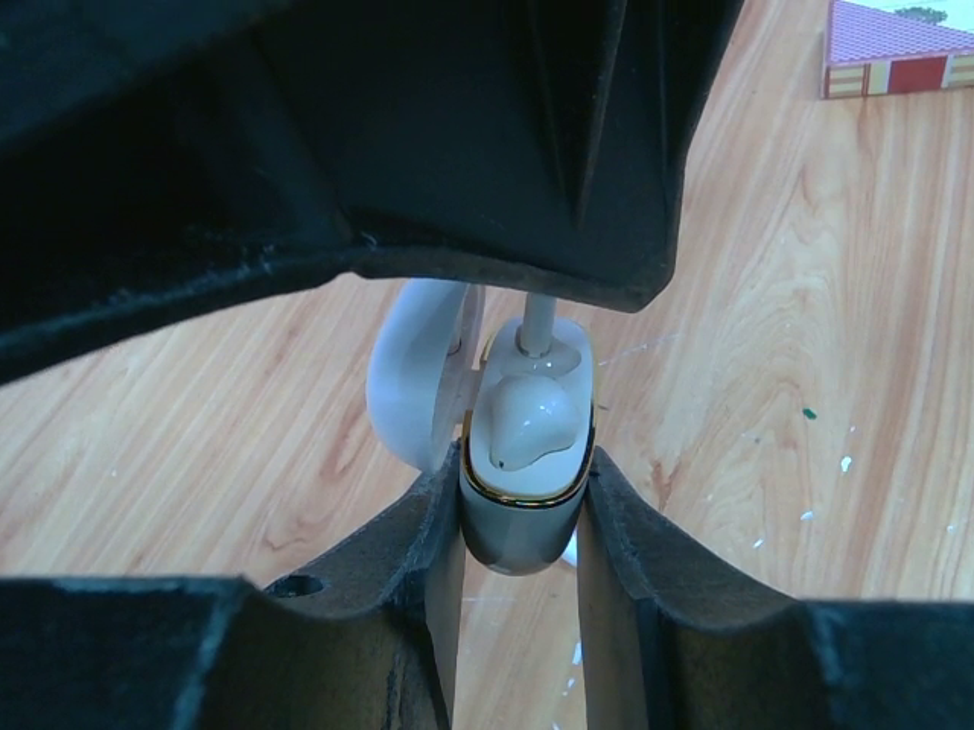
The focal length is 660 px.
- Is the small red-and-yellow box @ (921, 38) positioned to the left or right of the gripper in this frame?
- right
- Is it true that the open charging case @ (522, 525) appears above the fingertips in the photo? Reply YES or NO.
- NO
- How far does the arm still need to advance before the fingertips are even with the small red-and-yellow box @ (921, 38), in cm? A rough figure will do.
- 27 cm
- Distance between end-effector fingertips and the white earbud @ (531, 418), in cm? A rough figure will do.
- 4 cm
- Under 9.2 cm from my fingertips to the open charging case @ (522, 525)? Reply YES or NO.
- YES
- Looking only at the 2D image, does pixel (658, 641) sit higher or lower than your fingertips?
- lower
